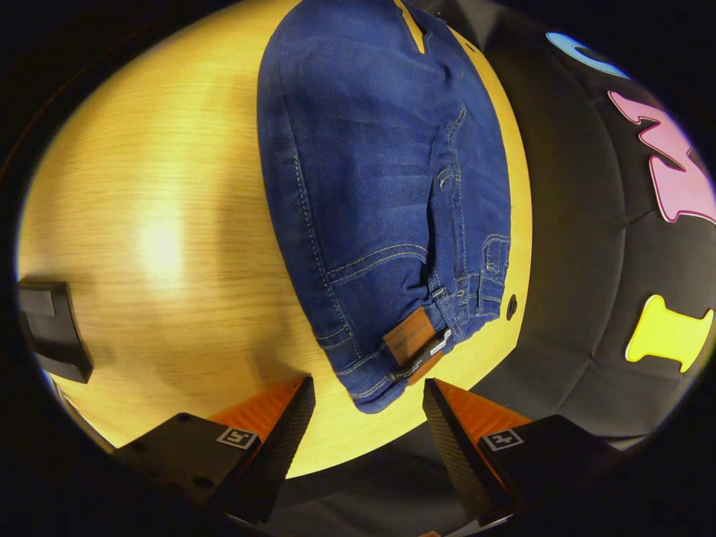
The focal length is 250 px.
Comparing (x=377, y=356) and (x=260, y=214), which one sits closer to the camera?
(x=260, y=214)

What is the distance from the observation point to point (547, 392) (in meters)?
0.370

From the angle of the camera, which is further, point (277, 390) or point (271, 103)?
point (277, 390)

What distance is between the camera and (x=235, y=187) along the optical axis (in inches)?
3.99

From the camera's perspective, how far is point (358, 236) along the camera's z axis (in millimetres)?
141

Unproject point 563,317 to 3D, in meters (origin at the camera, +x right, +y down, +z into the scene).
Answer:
(0.451, 0.119, 0.372)

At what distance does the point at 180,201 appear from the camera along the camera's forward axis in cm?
8.6

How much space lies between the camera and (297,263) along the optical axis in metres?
0.124

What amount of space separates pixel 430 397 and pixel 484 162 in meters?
0.292

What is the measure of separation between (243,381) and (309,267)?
8.6cm

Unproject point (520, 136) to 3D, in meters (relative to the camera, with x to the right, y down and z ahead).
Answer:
(0.395, -0.376, 0.404)

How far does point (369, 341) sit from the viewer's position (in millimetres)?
151

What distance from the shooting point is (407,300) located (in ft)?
0.559

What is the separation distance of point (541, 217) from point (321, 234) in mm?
541

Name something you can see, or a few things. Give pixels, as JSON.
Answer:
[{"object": "black booth wall", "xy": [590, 246]}, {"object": "dark box", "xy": [49, 327]}]

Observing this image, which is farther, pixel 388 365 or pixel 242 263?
pixel 388 365

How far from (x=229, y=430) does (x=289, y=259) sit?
97 mm

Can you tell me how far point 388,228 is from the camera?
155 millimetres
